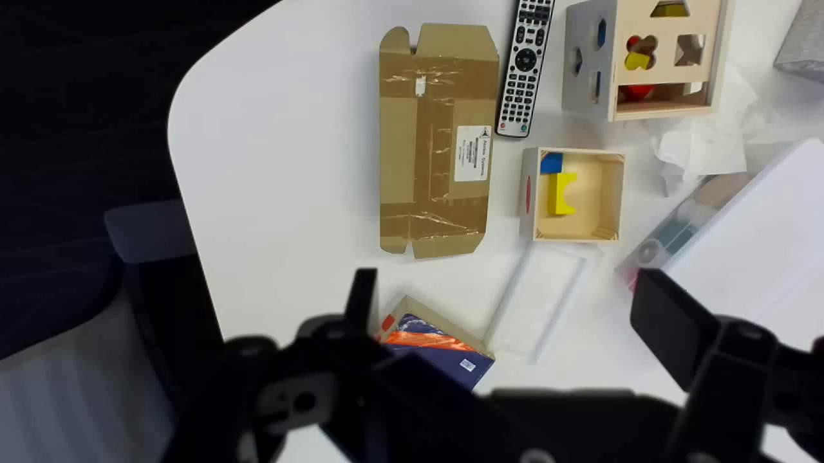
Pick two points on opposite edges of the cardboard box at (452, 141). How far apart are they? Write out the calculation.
Actual size ≈ 15.6 cm
Edges: (380, 141), (492, 141)
Size in pixels = 492 − 380 = 112 px
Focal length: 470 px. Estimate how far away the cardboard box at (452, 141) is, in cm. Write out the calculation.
Depth = focal length × actual size / size in pixels = 470 × 15.6 / 112 = 65.5 cm
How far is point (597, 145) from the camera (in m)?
0.717
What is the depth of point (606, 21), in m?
0.545
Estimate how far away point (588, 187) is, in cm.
72.4
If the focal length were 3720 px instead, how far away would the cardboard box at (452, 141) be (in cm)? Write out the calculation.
Depth = focal length × actual size / size in pixels = 3720 × 15.6 / 112 = 518.1 cm
